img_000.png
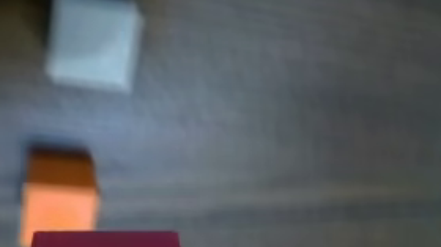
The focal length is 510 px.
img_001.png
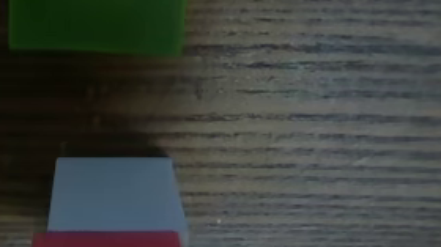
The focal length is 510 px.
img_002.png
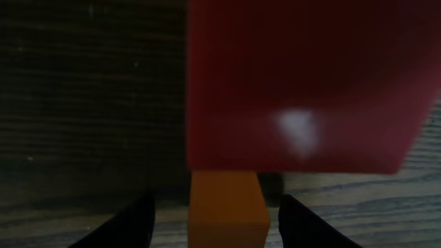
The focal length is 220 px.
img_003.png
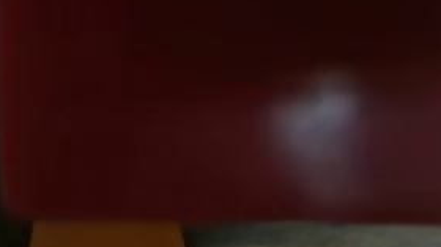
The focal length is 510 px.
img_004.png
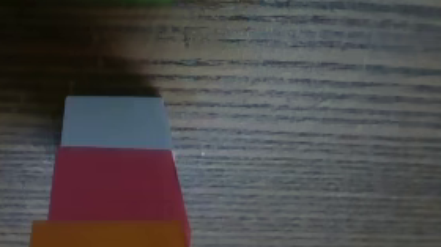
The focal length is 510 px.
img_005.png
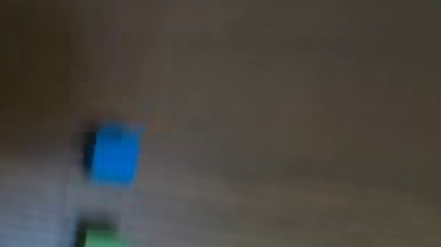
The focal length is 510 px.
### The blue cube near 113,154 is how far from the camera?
0.31 m

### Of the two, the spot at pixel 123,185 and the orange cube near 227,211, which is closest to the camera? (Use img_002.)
The orange cube near 227,211

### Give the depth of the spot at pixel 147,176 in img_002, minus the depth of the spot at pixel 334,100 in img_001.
-0.03 m

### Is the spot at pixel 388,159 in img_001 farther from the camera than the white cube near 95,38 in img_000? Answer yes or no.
No

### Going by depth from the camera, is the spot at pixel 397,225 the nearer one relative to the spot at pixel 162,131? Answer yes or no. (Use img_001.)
No

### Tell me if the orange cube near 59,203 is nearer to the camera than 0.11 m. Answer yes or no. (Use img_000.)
No

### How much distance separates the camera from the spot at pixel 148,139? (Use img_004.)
0.12 m

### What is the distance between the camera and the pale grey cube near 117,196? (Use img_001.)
0.10 m

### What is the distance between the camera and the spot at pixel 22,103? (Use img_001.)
0.10 m

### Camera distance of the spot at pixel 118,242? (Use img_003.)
0.08 m

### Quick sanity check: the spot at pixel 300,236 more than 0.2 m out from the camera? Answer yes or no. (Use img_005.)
Yes

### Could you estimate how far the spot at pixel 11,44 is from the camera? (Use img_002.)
0.07 m

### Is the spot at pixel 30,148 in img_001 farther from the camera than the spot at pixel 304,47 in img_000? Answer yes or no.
No

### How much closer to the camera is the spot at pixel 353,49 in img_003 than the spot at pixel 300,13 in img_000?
0.12 m

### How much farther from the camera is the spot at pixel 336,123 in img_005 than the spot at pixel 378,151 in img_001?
0.28 m

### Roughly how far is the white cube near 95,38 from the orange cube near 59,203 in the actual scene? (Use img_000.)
0.06 m

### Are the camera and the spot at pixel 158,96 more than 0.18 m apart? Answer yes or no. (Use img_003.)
No

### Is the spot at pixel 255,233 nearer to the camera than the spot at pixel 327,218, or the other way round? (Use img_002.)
The spot at pixel 255,233

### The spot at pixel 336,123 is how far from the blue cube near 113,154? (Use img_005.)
0.18 m

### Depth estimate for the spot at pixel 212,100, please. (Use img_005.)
0.36 m

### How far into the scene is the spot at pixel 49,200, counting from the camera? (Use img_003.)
0.08 m

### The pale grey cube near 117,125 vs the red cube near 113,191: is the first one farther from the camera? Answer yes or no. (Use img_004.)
Yes

